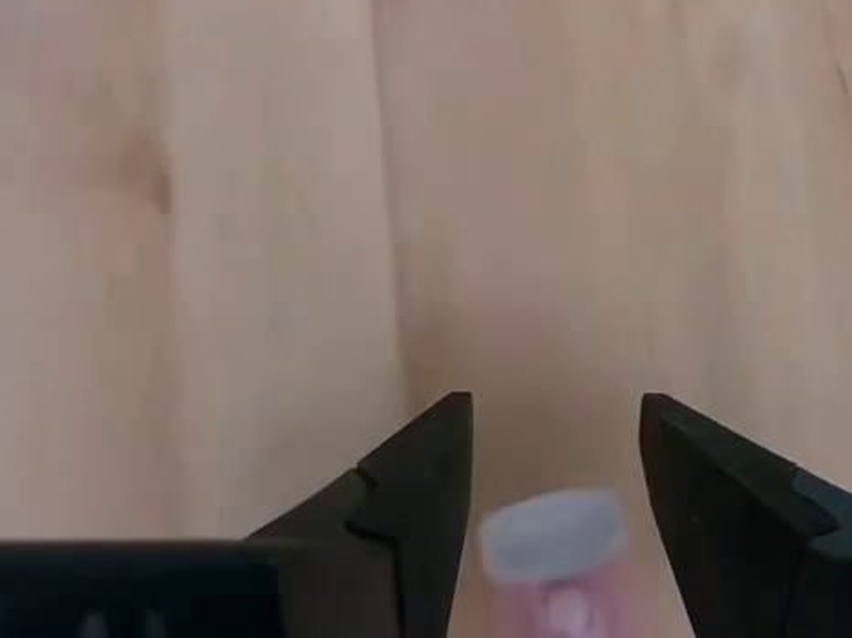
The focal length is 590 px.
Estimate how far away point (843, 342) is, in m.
0.129
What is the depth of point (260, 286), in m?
0.125
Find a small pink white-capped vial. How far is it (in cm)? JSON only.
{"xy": [554, 536], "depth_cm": 11.7}
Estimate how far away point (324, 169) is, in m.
0.128
